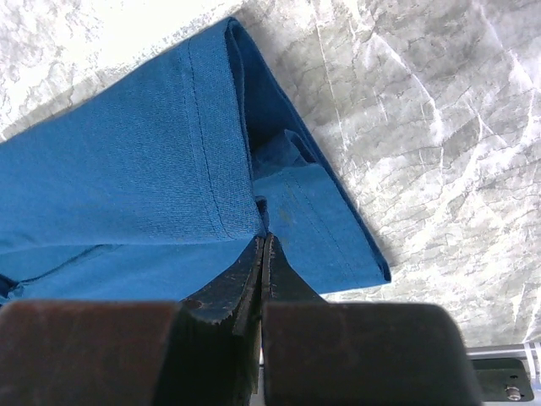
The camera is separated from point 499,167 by 17.2 cm.
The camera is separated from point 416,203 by 19.7 cm.
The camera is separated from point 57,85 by 18.9 cm.
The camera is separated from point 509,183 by 17.7 cm.
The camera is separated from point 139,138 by 14.9 cm.
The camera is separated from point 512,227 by 19.5 cm.
